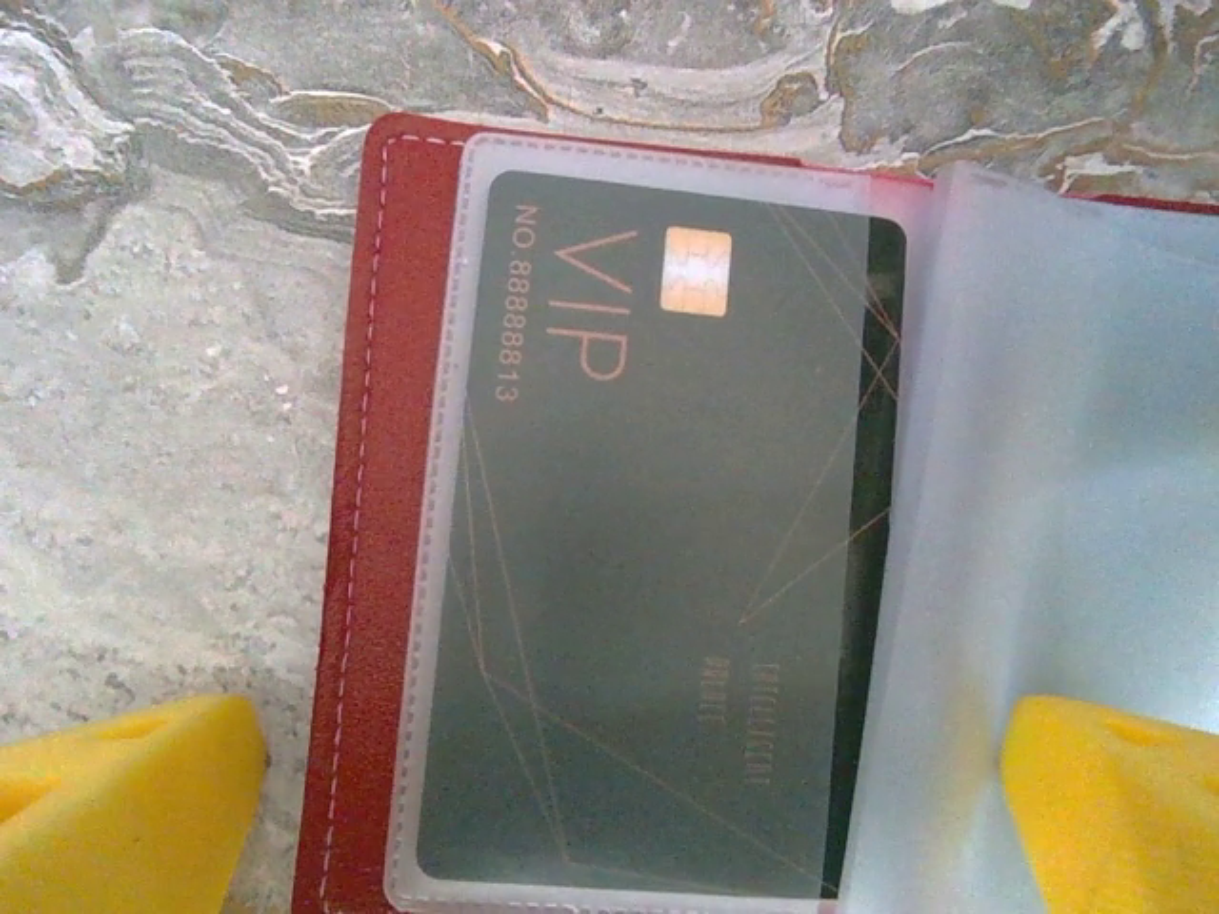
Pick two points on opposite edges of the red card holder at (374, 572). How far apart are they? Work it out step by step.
Actual span ≈ 1.1 cm
Edges: (333, 512), (420, 520)
Span in the image = sqrt((420 - 333)^2 + (520 - 512)^2) = 87 px
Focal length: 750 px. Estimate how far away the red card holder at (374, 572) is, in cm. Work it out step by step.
Distance from the camera = focal length * actual span / span in the image = 750 * 1.1 / 87 = 9.5 cm
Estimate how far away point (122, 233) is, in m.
0.101
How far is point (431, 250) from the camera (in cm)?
9.7
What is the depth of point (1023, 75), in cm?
11.0
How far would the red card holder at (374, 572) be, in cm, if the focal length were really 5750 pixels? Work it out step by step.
Distance from the camera = focal length * actual span / span in the image = 5750 * 1.1 / 87 = 72.7 cm
